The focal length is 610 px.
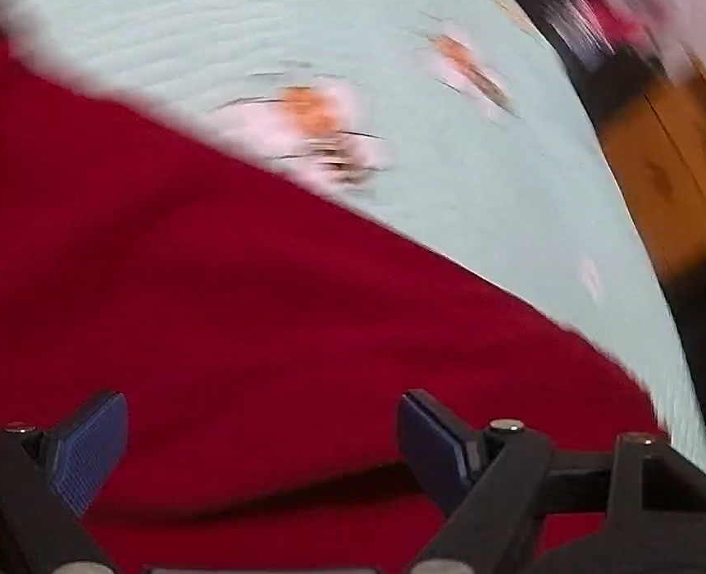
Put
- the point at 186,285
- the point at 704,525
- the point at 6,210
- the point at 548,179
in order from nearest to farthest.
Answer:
the point at 704,525 < the point at 6,210 < the point at 186,285 < the point at 548,179

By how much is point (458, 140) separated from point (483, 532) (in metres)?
0.465

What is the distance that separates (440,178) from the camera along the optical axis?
449 mm

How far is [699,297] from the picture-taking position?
1.380 metres

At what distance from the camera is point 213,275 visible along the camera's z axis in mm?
242

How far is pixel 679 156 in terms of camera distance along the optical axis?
4.116ft

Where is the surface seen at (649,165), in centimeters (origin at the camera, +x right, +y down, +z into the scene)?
(71.9, -27.6, 132.0)

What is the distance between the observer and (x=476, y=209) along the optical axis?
461 millimetres

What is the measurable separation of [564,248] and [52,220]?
0.461 metres

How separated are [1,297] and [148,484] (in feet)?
0.262

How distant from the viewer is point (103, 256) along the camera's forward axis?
0.696ft

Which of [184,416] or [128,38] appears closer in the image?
[184,416]

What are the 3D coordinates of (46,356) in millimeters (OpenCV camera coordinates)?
(-102, 24, 185)

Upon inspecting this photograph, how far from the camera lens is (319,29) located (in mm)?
449

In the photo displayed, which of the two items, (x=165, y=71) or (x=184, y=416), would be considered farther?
(x=165, y=71)

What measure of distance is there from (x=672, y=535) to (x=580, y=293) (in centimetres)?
48.2

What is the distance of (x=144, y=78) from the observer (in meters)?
0.295

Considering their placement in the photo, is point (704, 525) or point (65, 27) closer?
point (704, 525)

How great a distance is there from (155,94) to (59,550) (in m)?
0.276

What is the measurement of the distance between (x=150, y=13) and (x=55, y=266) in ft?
0.672

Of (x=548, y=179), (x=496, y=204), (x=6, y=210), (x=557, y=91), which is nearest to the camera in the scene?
(x=6, y=210)

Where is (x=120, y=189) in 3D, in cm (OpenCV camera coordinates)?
(-9.0, -3.8, 22.4)

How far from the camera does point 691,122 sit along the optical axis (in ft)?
4.047
